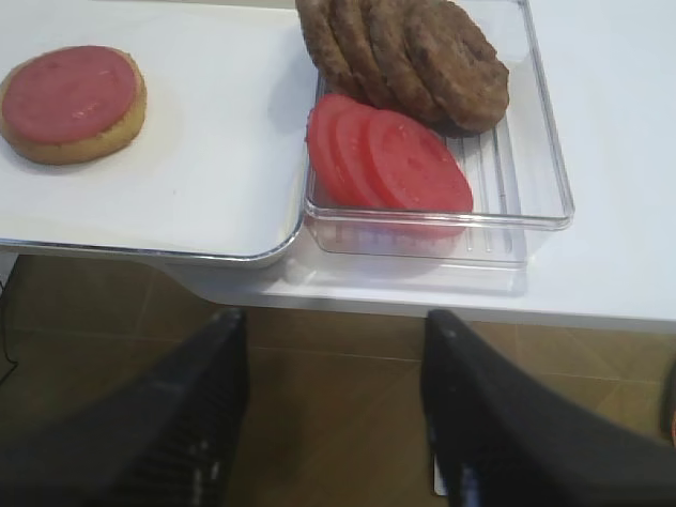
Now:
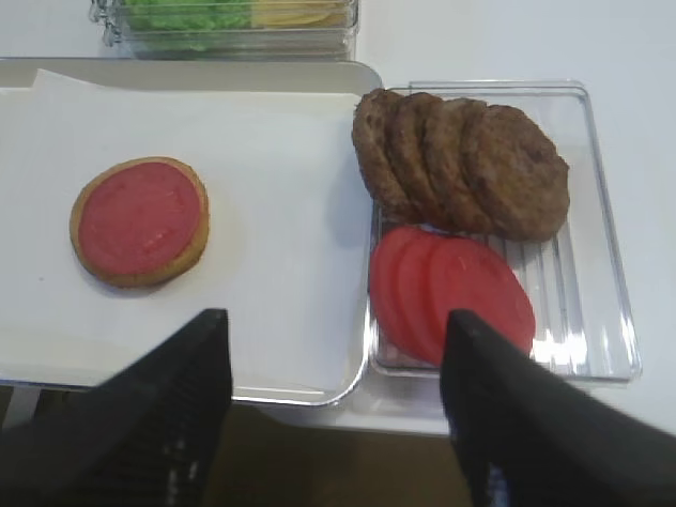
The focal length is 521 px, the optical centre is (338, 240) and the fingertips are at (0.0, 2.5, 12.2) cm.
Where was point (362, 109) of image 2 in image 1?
out of view
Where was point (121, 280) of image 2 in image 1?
[45, 153]
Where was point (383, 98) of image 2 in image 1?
out of view
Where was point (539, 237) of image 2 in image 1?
[478, 121]
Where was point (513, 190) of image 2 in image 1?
[454, 69]
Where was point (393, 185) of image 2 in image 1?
[335, 51]
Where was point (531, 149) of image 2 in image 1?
[472, 46]
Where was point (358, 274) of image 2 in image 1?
[298, 158]
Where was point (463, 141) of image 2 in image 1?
[407, 20]
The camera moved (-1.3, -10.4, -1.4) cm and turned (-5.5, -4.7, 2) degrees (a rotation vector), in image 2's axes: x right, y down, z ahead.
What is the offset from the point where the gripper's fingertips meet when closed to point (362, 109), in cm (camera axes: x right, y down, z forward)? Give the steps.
Same point in image 1: out of view, so can't triangulate
Depth: about 31.0 cm
Right of the camera = (x - centre x) * depth / focal length = (362 - 338) * 31.0 / 521 = 1.4 cm
Down from the camera = (y - centre y) * depth / focal length = (109 - 240) * 31.0 / 521 = -7.8 cm
From the fingertips = (right, down, depth) - fingertips = (1.4, -7.8, 31.0) - (0.0, 2.5, 12.2) = (1.4, -10.3, 18.8) cm
If I closed now, would that point be between the fingertips? no
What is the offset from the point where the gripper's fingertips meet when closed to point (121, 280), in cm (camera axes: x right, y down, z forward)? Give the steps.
Same point in image 1: (45, 153)
Lens distortion: small
Corrected for the turn = (45, 153) rotated by (5.5, 4.7, -2) degrees = (90, 115)
Disparity in y = 115 - 280 = -165 px
Pixels from centre = 115 - 240 = -125 px
Depth = (focal length * move down - pixels from centre * move ahead) / disparity = (521 * (-10.4) - (-125) * (-1.4)) / (-165) = (-5418.4 - 175) / (-165) = -5593.4 / (-165) = 33.9 cm
Right of the camera = (x - centre x) * depth / focal length = (121 - 338) * 33.9 / 521 = -14.1 cm
Down from the camera = (y - centre y) * depth / focal length = (280 - 240) * 33.9 / 521 = 2.6 cm
From the fingertips = (right, down, depth) - fingertips = (-14.1, 2.6, 33.9) - (0.0, 2.5, 12.2) = (-14.1, 0.1, 21.7) cm
If I closed now, would that point be between the fingertips? no
